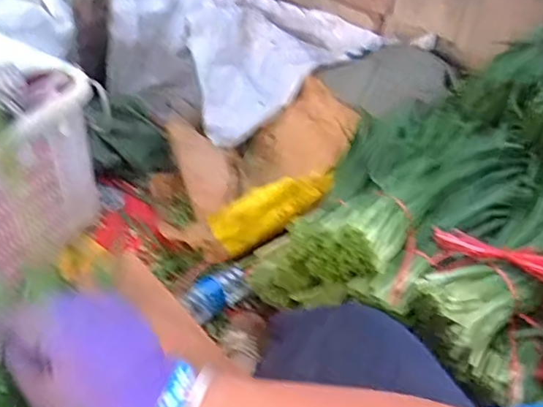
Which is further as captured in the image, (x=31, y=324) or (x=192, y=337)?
(x=192, y=337)

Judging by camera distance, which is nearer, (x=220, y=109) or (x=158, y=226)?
(x=158, y=226)

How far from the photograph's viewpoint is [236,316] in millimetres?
1047

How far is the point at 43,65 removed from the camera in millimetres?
1152

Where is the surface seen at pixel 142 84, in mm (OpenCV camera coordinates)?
(-352, -326, 1538)

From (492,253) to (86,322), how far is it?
1.801 feet

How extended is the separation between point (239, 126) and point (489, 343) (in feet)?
3.154

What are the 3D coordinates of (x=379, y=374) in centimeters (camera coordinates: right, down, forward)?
(10.2, 16.2, 53.2)

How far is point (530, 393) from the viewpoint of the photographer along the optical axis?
2.224 ft

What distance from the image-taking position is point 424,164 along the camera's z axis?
866 mm

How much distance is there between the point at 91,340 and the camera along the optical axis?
0.341 m

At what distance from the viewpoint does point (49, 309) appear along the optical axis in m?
0.335

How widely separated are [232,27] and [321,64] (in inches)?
11.56

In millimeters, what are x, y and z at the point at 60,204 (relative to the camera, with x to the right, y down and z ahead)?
(-418, 3, 1112)

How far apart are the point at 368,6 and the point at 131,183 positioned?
0.868 metres

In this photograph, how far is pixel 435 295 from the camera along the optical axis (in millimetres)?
683

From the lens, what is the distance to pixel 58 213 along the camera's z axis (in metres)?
1.120

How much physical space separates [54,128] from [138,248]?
313 millimetres

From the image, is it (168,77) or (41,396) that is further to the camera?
(168,77)

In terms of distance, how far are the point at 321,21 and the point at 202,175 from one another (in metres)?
0.713

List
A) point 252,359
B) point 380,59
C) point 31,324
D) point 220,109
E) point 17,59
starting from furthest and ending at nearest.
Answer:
point 220,109, point 380,59, point 17,59, point 252,359, point 31,324

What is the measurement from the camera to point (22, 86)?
1.001 meters

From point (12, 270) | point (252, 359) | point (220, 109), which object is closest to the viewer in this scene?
point (252, 359)
